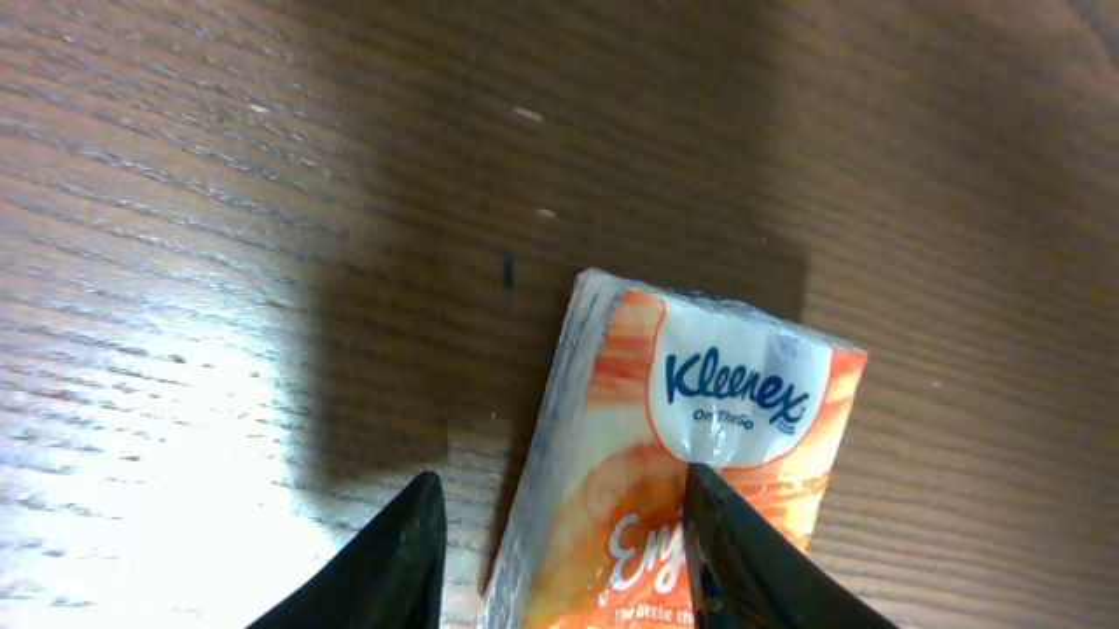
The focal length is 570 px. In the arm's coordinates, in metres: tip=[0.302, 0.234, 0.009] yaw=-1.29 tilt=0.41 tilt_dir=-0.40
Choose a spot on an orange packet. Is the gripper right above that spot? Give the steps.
Orange packet: pixel (696, 381)
Where the gripper would land: (553, 520)
Gap right in the picture ≈ 0.021 m
Gap up in the picture ≈ 0.025 m
Picture right, in the arm's axes = (cos(yaw), sin(yaw)) = (cos(-1.29), sin(-1.29)) = (0.277, -0.961)
Picture up, in the arm's axes = (-sin(yaw), cos(yaw)) = (0.961, 0.277)
Move = gap right × picture right + gap up × picture up = 0.021 × (0.277, -0.961) + 0.025 × (0.961, 0.277) = (0.030, -0.013) m
New position = tip + move = (0.302, 0.234) + (0.030, -0.013) = (0.332, 0.221) m
Distance to move = √(0.030² + (-0.013)²) = 0.033 m
Lined up (within 0.02 m)? 0.033 ≥ 0.02, so no
